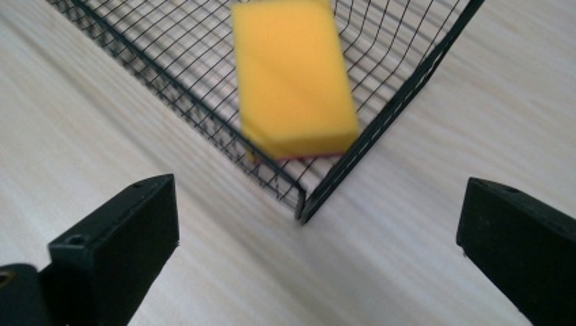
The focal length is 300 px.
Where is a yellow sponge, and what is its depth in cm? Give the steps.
Location: (299, 122)
Opposite edges: (238, 82), (345, 73)
Apparent span = sqrt((345 - 238)^2 + (82 - 73)^2) = 107 px
True span: about 6.8 cm
Depth = focal length * true span / apparent span = 300 * 6.8 / 107 = 19.1 cm
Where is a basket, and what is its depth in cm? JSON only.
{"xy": [166, 37], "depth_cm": 23.6}
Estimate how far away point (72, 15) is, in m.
0.242
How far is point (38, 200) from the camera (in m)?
0.187
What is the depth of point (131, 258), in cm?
6.5
